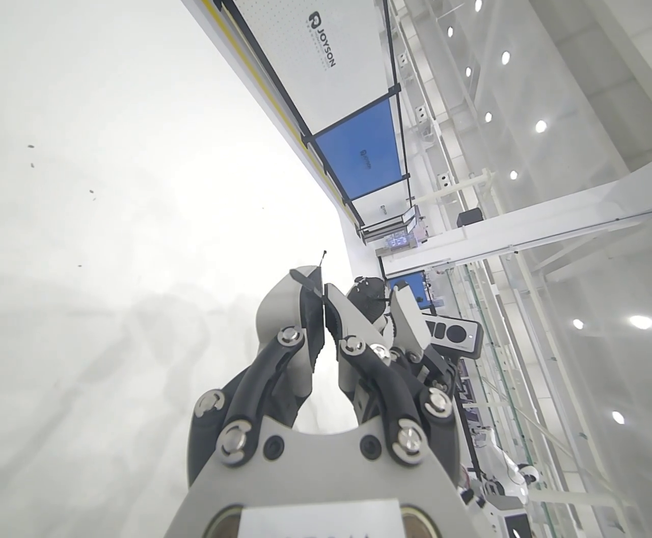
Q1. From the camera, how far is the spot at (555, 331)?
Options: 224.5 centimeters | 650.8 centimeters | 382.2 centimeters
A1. 382.2 centimeters

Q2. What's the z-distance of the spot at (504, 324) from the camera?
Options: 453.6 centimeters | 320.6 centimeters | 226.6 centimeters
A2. 453.6 centimeters

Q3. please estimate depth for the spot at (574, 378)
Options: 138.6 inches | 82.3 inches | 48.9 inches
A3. 138.6 inches

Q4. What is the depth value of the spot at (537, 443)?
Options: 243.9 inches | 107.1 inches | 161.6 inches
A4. 161.6 inches

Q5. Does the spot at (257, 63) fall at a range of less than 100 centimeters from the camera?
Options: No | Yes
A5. No

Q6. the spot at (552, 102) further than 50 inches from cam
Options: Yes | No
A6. Yes

